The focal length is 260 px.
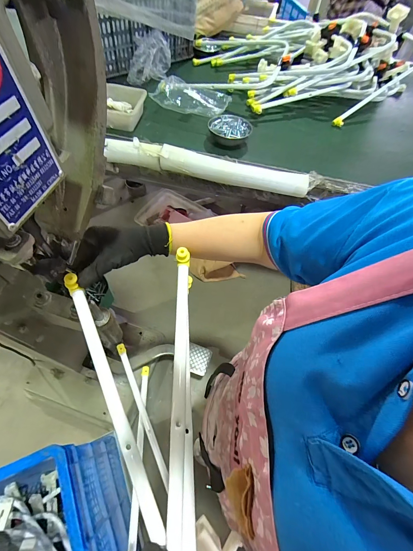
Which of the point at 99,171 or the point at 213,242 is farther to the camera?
the point at 213,242

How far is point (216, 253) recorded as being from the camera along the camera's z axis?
40.0cm

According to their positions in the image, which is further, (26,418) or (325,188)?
(26,418)

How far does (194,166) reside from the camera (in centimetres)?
83.1

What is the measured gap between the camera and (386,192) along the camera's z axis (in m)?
0.24

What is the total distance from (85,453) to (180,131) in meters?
1.12

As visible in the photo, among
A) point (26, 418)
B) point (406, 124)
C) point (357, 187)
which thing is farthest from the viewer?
point (26, 418)

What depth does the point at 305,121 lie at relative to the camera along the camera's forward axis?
100.8 centimetres

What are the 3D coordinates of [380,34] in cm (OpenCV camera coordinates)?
(72.6, -100.4, 107.9)

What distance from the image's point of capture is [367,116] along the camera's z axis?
105.5 centimetres

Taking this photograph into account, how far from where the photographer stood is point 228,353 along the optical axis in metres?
1.38

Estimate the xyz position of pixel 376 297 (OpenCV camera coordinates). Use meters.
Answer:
(0.125, 0.016, 0.194)

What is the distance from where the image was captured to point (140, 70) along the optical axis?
106.6cm

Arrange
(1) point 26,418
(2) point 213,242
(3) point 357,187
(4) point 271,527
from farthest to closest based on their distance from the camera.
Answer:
1. (1) point 26,418
2. (3) point 357,187
3. (2) point 213,242
4. (4) point 271,527

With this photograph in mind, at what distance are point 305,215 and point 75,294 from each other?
12.73 inches

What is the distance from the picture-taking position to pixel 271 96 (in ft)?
3.37

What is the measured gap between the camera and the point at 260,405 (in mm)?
220

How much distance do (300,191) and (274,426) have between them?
30.21 inches

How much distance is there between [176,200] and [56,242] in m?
1.63

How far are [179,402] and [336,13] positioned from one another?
231.7cm

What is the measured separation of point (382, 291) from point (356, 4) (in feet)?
7.59

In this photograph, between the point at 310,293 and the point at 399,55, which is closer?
the point at 310,293

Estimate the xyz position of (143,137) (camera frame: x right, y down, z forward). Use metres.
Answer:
(-0.218, -0.479, 0.882)
